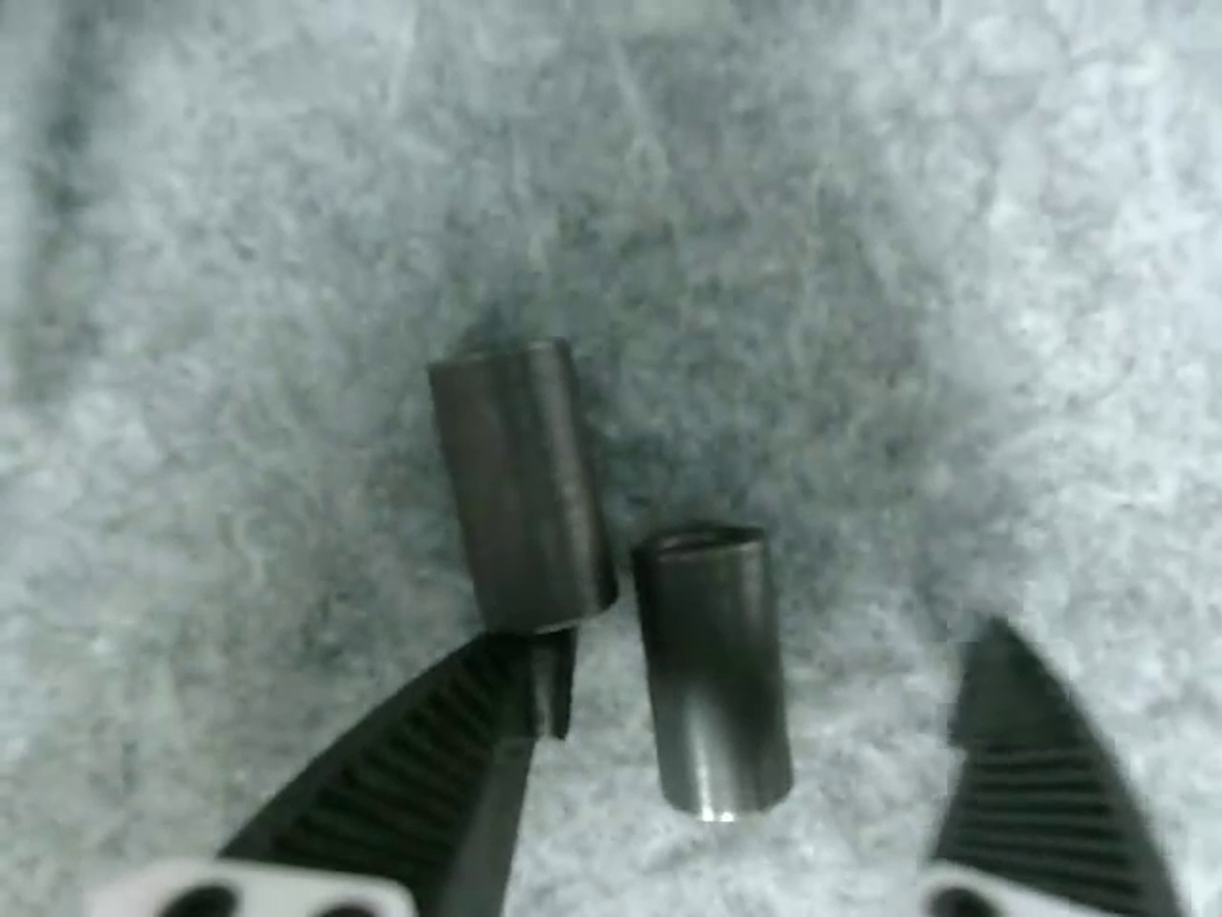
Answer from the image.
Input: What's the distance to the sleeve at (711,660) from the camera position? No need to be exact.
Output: Around 4 inches
